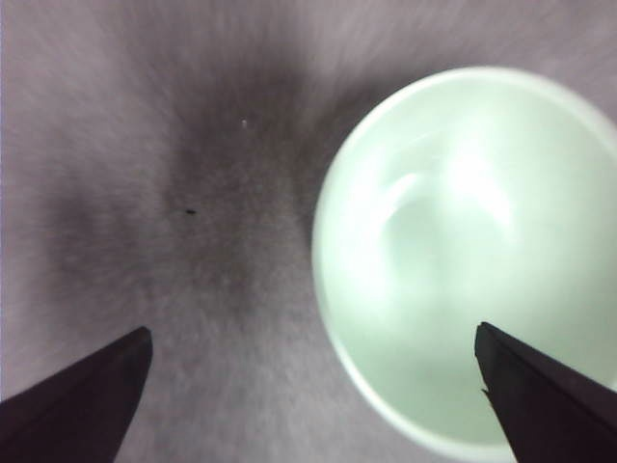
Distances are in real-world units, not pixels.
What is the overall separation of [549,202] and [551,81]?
2.89 inches

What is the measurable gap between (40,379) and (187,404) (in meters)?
0.060

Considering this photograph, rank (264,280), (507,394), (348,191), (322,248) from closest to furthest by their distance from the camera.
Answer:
1. (507,394)
2. (322,248)
3. (348,191)
4. (264,280)

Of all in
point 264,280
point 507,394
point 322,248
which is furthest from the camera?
point 264,280

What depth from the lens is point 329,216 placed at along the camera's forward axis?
0.157 m

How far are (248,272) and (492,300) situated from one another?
11.4 centimetres

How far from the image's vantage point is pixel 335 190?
0.157 meters

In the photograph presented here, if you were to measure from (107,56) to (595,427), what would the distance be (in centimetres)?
21.4

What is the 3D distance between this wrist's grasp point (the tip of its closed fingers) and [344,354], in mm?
26

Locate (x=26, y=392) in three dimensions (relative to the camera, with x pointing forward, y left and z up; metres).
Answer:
(0.088, 0.058, -0.032)

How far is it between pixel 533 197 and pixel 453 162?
4.0cm

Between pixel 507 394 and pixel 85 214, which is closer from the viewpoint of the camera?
pixel 507 394

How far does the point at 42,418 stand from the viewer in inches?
3.16

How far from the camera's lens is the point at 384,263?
0.204 m

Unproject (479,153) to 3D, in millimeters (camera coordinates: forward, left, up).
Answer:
(197, -73, 35)

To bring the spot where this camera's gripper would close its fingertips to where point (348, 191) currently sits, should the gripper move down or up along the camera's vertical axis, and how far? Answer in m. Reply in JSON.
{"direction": "up", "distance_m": 0.046}

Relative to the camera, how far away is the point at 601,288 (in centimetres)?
18.7

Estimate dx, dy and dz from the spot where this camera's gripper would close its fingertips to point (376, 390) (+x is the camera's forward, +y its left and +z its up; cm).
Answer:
(2.1, -1.9, -2.2)

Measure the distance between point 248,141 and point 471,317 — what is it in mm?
132

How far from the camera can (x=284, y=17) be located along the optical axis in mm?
209

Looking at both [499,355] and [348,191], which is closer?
[499,355]

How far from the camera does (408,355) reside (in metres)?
0.189

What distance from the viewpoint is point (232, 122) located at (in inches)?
7.88

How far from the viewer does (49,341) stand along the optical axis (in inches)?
7.10

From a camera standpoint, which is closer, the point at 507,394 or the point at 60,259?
the point at 507,394

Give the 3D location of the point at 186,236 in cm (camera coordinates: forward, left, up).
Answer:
(19.2, 5.7, -0.2)

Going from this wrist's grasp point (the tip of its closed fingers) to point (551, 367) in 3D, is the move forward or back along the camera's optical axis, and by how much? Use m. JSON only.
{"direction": "back", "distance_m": 0.029}
